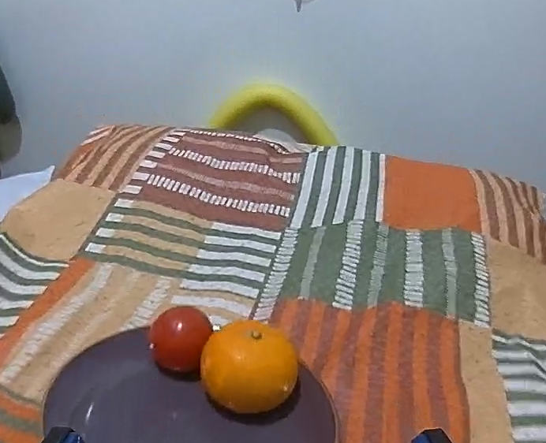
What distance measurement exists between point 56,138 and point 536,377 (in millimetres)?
1588

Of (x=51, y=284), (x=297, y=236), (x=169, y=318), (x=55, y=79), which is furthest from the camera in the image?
(x=55, y=79)

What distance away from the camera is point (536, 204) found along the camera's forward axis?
576 mm

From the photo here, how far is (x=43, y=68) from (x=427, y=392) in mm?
1537

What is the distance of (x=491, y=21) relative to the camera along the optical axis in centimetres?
112.9

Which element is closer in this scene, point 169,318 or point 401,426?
point 401,426

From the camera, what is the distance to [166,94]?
1415 millimetres

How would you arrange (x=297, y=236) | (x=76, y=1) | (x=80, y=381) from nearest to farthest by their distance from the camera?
1. (x=80, y=381)
2. (x=297, y=236)
3. (x=76, y=1)

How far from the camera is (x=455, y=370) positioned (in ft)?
1.17

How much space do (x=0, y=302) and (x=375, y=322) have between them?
0.34m

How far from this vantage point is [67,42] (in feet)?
4.53

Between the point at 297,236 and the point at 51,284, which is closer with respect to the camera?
the point at 51,284

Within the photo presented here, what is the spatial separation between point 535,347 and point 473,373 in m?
0.09

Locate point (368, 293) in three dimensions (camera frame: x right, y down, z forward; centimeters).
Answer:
(8.7, 6.4, 43.6)

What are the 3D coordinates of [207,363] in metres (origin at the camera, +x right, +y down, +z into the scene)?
(-0.044, 0.094, 0.313)

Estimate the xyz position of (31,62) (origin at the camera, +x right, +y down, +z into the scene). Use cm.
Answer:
(-78.1, -56.2, 142.8)

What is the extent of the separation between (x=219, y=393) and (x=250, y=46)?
1.17m

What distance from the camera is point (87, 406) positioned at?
0.953ft

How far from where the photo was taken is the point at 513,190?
578 millimetres

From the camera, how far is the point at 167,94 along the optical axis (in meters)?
1.41

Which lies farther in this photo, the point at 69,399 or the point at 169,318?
the point at 169,318

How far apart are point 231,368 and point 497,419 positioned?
0.20 meters

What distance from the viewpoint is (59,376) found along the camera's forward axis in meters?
0.30
